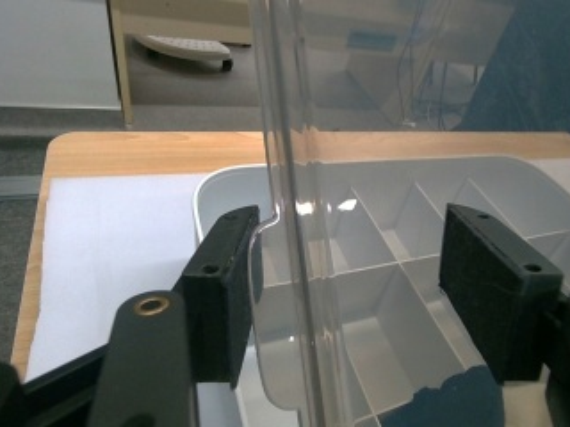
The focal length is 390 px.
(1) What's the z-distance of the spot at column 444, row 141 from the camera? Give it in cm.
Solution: 15.2cm from the camera.
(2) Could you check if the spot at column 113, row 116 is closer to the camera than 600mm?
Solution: nope
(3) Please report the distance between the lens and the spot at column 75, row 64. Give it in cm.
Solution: I'd say 119.1cm.
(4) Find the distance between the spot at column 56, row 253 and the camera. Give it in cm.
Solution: Depth: 27.4cm.
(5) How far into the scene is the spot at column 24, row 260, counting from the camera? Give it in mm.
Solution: I'd say 966mm.
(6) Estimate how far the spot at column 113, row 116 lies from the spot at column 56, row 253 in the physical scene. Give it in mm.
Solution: I'd say 1212mm.
